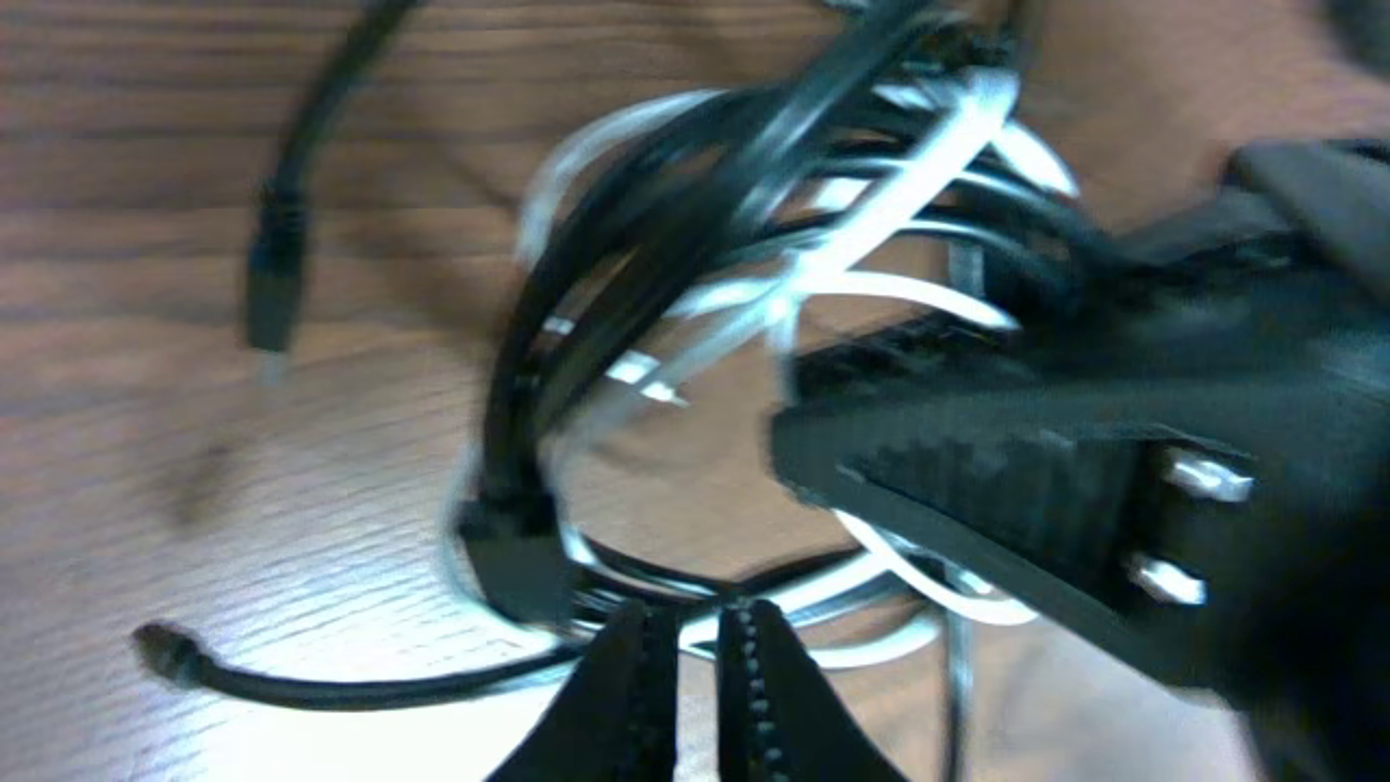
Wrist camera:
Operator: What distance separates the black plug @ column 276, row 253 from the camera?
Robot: about 0.180 meters
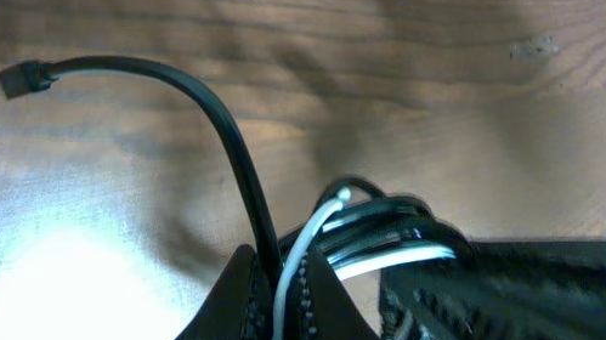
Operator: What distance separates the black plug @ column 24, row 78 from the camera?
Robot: about 0.153 meters
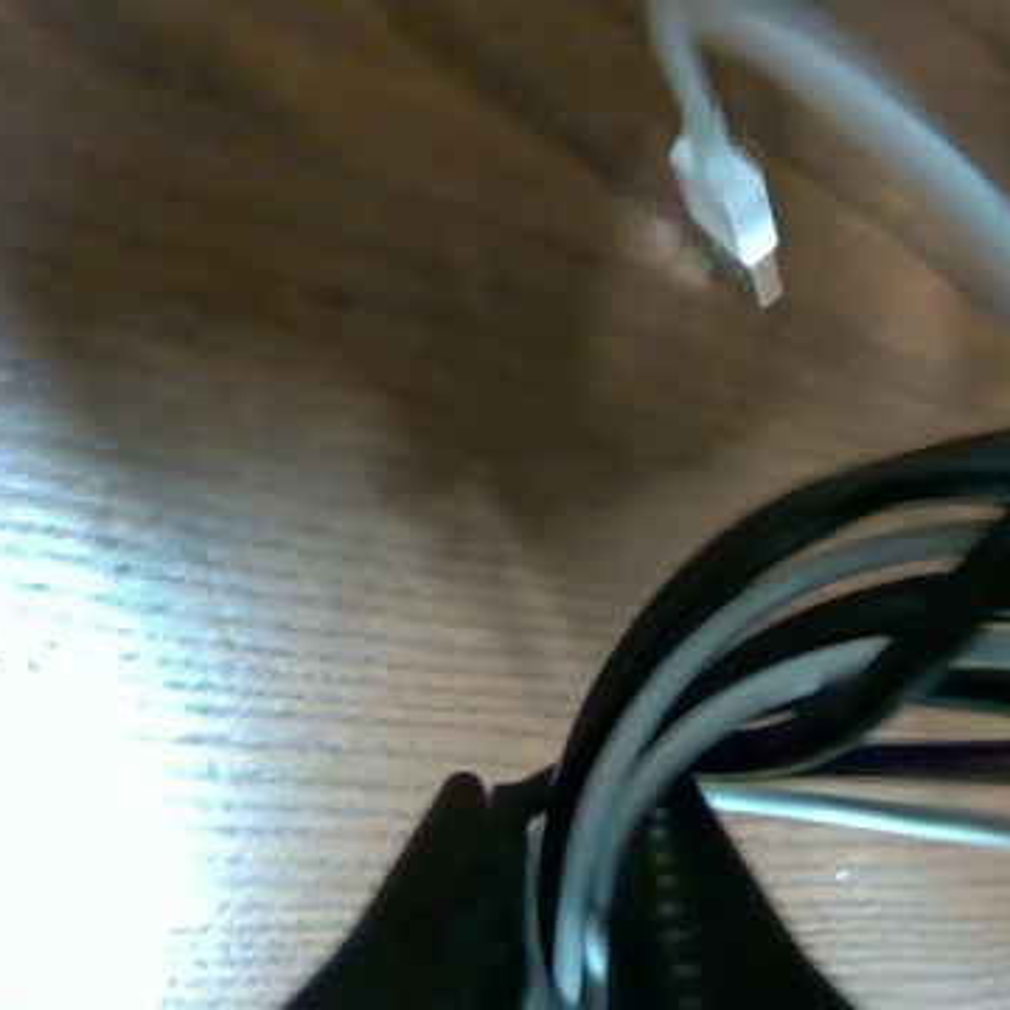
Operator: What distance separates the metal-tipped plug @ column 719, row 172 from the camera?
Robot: about 0.134 meters
